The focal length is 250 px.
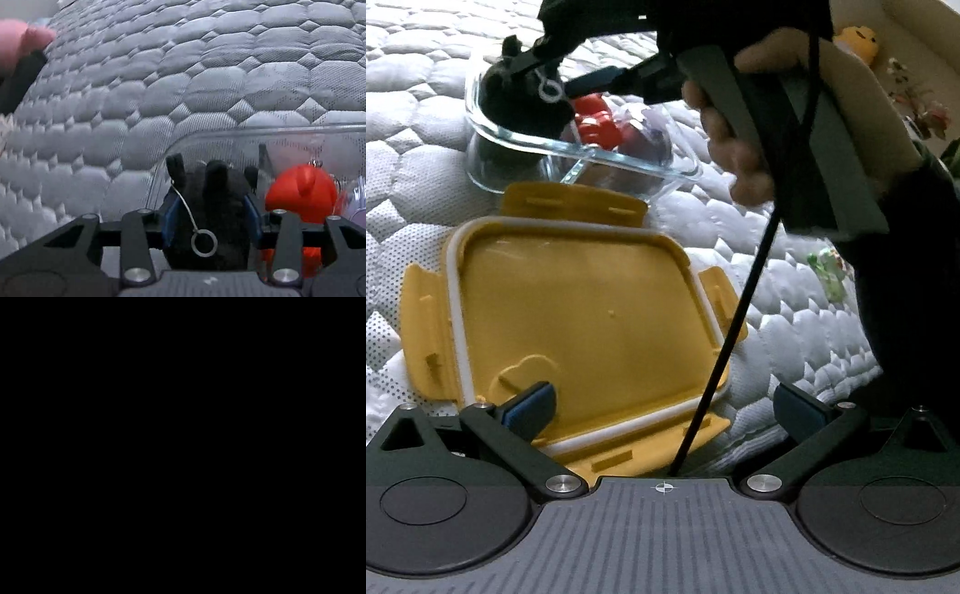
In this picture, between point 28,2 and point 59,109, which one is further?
point 28,2

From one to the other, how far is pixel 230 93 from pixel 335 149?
0.126m

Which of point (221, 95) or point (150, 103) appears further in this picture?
point (150, 103)

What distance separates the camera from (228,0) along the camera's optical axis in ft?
1.217

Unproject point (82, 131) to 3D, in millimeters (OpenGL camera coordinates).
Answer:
(-151, 24, -355)

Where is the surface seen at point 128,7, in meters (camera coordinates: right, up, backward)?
(-0.147, 0.354, -0.557)

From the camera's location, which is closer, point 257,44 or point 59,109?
point 257,44

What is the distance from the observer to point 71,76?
477 millimetres

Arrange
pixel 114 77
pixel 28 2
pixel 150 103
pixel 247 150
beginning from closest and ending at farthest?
pixel 247 150, pixel 150 103, pixel 114 77, pixel 28 2

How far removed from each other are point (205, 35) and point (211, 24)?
0.102ft

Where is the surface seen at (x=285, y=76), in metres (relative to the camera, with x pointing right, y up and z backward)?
(0.108, 0.076, -0.243)

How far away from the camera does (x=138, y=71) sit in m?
0.365

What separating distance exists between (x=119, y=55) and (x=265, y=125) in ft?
1.023

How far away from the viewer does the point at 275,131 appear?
8.64 inches

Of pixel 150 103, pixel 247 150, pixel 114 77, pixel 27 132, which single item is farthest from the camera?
pixel 27 132

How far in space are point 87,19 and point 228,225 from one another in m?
0.763

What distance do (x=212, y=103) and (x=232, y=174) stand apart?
0.467ft

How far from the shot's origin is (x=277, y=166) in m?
0.205

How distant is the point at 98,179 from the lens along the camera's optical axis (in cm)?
29.3

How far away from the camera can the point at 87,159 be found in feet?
1.047

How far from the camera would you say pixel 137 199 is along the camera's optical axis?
0.252 m

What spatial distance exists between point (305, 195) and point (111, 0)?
0.777 metres

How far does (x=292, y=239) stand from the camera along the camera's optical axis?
0.071 meters
